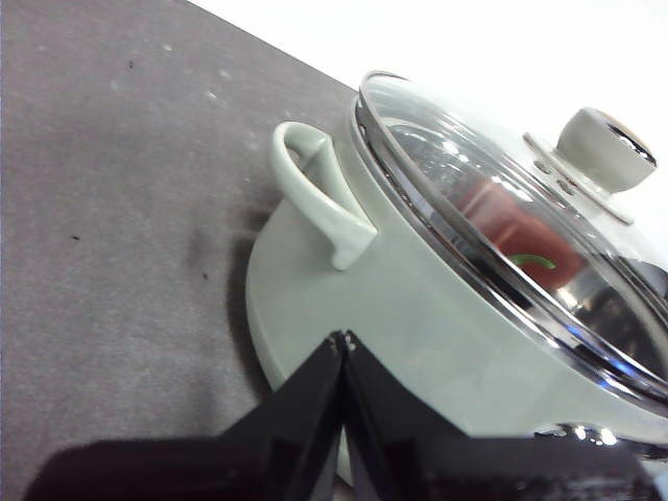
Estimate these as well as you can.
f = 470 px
**Question:** So how far away from us is point (381,448) in this picture? Round it.
**Answer:** 7 centimeters

**Question:** Find the difference in distance from the camera, point (92,189) versus point (588,166). Round it.
**Answer:** 6 centimeters

**Question:** Depth check: is the steamer located at (418,314) in front of point (25,251) from the camera's point of view? Reply YES or NO.
**Answer:** YES

**Question:** Estimate the camera's range to point (65,207). Round it.
**Answer:** 27 centimeters

**Question:** How far does point (561,32) lie from the point of view of this shot? Round it.
**Answer:** 78 centimeters

